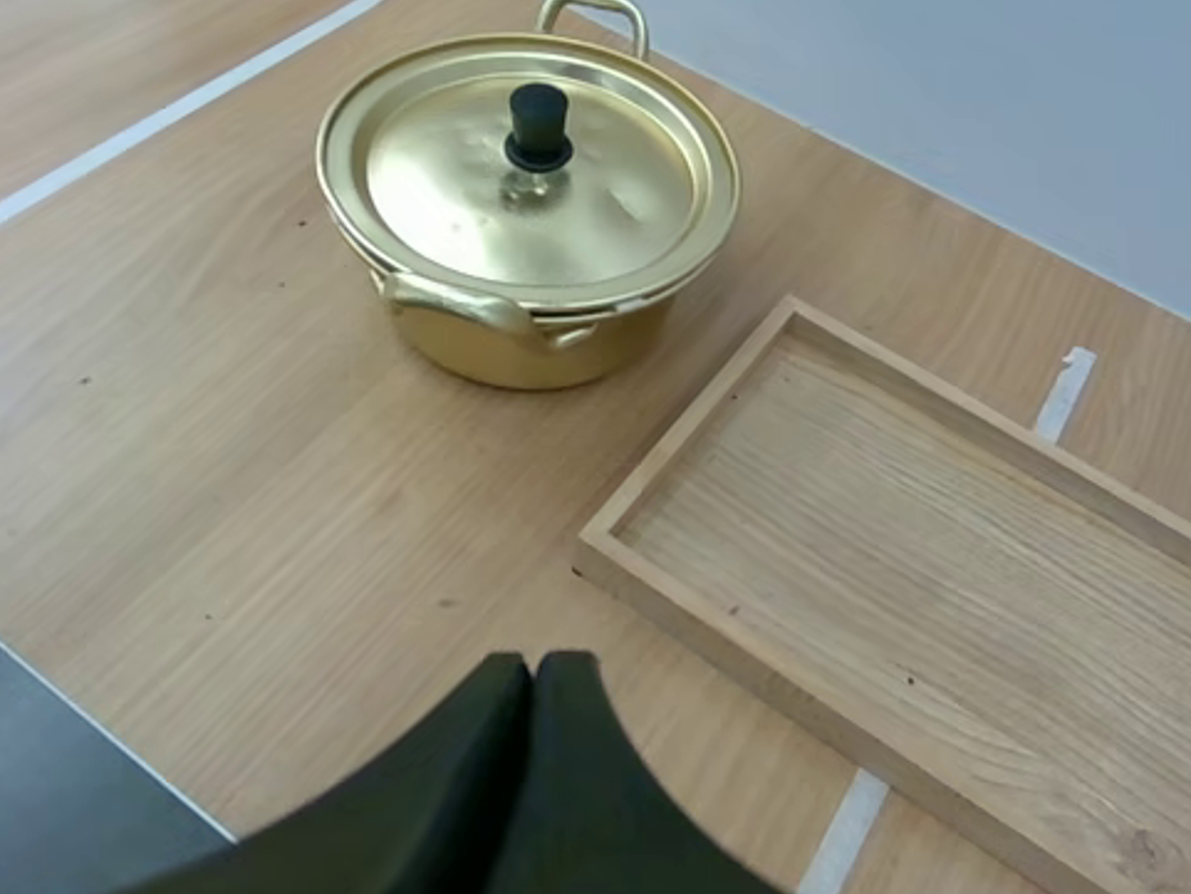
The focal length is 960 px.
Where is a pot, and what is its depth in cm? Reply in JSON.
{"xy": [533, 189], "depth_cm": 37.5}
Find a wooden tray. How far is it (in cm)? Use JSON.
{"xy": [1056, 662], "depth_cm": 35.9}
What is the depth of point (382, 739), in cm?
31.9
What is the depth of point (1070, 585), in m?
0.38
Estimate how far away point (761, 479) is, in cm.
39.0
